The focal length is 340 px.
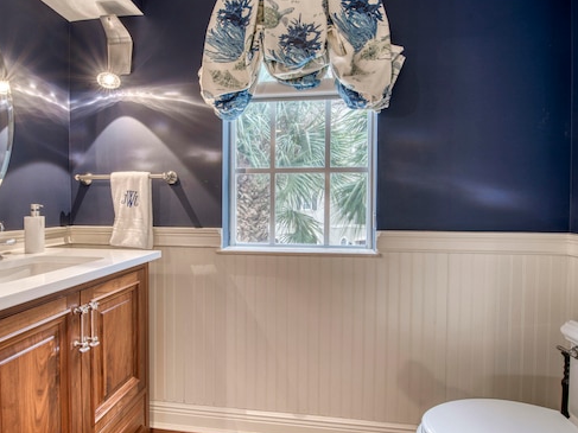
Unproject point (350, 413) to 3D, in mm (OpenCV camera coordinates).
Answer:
(281, 918, 1647)

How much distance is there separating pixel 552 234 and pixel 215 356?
1.63 m

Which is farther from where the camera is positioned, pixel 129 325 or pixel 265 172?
pixel 265 172

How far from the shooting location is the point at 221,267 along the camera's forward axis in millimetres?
1663

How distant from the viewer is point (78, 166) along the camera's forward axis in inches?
67.5

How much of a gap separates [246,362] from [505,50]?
73.3 inches

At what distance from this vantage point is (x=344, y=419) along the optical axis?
5.41ft

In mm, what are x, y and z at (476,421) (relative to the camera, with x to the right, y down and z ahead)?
(590, 651, 1150)

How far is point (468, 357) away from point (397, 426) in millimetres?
451

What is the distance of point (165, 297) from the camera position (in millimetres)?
1694

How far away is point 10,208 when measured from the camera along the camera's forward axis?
1392 mm

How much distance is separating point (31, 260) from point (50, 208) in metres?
0.41

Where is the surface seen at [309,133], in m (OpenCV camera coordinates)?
(0.10, -0.42, 1.72)

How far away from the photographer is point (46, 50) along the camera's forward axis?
5.09 ft

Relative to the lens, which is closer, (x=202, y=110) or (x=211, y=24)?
(x=211, y=24)

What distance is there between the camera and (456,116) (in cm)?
157

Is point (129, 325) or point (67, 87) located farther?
point (67, 87)

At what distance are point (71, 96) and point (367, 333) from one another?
1901 mm

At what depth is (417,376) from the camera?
1.62 m

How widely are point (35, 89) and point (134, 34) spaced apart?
55 centimetres

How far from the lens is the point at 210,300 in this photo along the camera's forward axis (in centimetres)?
167
